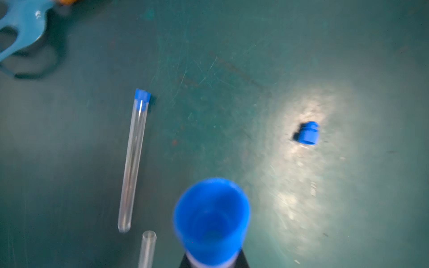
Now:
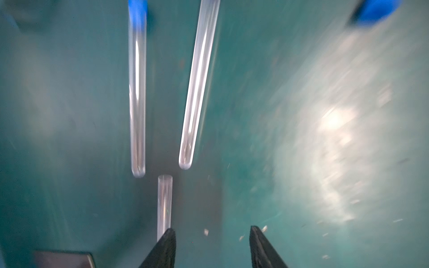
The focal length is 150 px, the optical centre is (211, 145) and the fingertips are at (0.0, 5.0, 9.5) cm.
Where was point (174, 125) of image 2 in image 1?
[162, 192]
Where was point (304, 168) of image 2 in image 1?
[263, 234]
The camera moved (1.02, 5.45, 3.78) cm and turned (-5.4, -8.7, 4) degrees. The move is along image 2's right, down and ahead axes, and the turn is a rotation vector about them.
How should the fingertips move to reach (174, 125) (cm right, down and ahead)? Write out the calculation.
In image 1: (162, 192)
Lens distortion: small, but non-square pixels can throw off triangulation
Depth by eye: about 15.2 cm
Right of the camera = (x - centre x) * depth / focal length = (174 - 211) * 15.2 / 150 = -3.7 cm
Down from the camera = (y - centre y) * depth / focal length = (125 - 145) * 15.2 / 150 = -2.0 cm
Offset = (right, down, depth) - fingertips = (-3.7, -2.0, 15.2) - (0.0, 5.0, 9.5) = (-3.7, -7.0, 5.7) cm
Would closing now pinch that exact spot? no
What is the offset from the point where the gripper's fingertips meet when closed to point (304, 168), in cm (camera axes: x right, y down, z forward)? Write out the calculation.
In image 1: (263, 234)
Lens distortion: small, but non-square pixels can throw off triangulation
Depth by eye: about 12.8 cm
Right of the camera: about 7.9 cm
Down from the camera: about 1.8 cm
Offset = (right, down, depth) - fingertips = (7.9, 1.8, 12.8) - (0.0, 5.0, 9.5) = (7.9, -3.2, 3.3) cm
Would closing now pinch that exact spot? no
